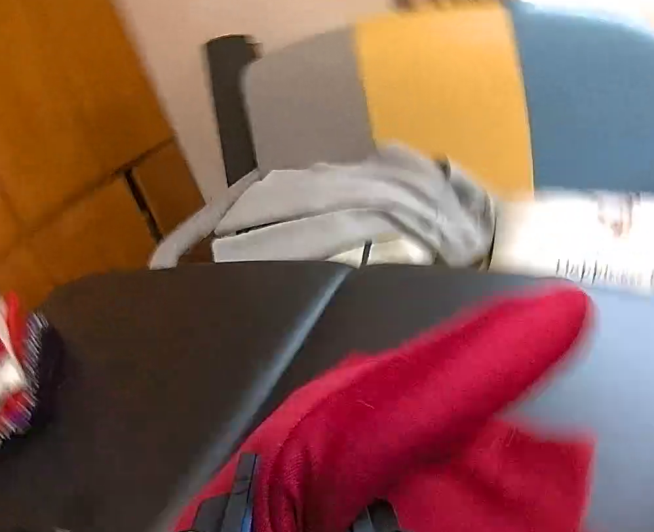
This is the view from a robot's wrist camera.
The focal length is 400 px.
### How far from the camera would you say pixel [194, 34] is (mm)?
1220 millimetres.

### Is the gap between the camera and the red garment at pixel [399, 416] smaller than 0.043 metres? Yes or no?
no

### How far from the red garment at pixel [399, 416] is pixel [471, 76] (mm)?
Estimated: 907 millimetres.

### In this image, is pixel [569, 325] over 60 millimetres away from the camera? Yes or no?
yes

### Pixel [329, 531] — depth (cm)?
Around 7.6 centimetres.

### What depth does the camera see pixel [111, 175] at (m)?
Approximately 1.303 metres.

